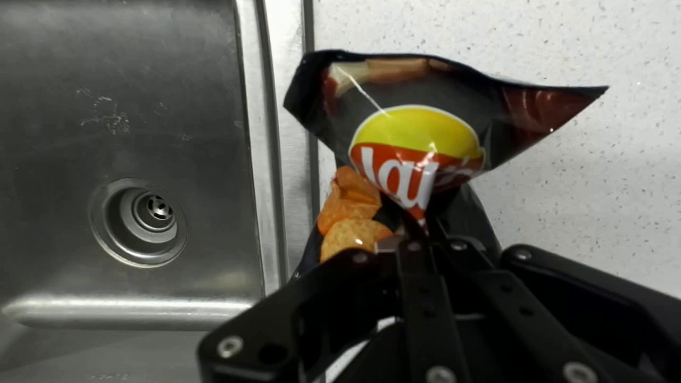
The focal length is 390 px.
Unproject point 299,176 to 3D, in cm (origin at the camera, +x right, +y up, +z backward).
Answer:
(-3.3, 1.2, -29.6)

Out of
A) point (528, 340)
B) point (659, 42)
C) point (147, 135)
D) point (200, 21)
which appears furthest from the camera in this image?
point (147, 135)

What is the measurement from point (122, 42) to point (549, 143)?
403 mm

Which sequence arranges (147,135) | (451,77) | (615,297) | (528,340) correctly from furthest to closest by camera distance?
(147,135)
(451,77)
(615,297)
(528,340)

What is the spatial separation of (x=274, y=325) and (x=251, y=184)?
0.747ft

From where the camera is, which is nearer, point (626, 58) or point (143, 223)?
point (626, 58)

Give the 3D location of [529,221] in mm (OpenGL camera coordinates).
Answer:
(147, -23, -308)

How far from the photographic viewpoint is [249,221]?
1.478 feet

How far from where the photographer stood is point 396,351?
0.281 feet

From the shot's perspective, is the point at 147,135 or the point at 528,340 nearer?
the point at 528,340

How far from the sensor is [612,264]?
31.7 cm

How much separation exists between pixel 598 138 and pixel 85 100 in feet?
1.57

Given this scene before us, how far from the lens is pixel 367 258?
12.0 cm

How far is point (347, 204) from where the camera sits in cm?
16.0

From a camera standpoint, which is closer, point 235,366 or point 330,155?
point 235,366

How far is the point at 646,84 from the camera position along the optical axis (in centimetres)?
26.9

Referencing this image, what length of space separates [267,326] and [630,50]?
29.9 cm

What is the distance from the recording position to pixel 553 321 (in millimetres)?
85

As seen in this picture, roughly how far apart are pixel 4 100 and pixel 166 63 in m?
0.18

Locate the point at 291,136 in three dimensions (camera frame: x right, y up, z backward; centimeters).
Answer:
(-3.7, 4.1, -28.4)

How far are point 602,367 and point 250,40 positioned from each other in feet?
0.85

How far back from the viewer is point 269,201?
1.002 ft

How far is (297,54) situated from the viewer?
0.867 ft
